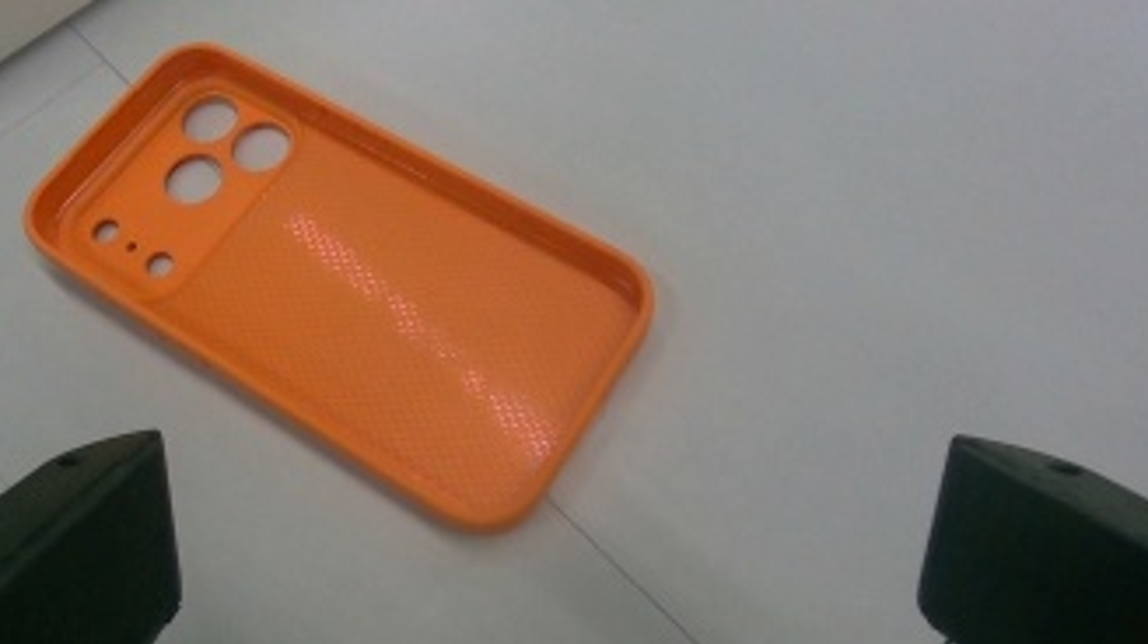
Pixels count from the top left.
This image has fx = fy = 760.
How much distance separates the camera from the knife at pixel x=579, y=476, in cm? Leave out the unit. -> Not in frame
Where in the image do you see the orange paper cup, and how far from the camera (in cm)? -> Not in this picture
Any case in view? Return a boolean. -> True
